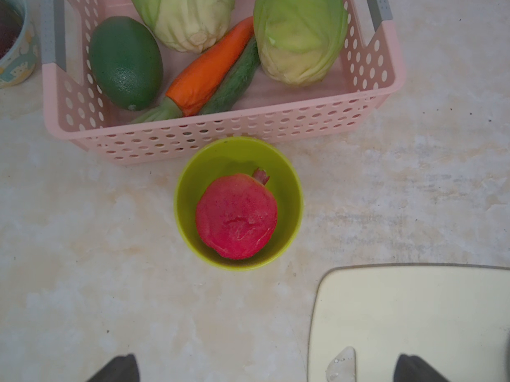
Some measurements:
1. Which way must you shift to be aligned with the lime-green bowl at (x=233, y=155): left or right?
Left.
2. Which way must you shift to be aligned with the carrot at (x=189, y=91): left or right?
Left.
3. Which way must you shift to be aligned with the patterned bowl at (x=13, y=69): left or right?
Left.
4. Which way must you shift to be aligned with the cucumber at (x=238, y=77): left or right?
Left.
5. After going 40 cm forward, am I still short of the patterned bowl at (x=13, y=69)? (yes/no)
No.
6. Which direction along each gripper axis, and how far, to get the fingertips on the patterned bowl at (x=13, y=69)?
Left: 0.235 m, up: 0.075 m and forward: 0.232 m.
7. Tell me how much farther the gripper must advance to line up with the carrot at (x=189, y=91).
0.226 m.
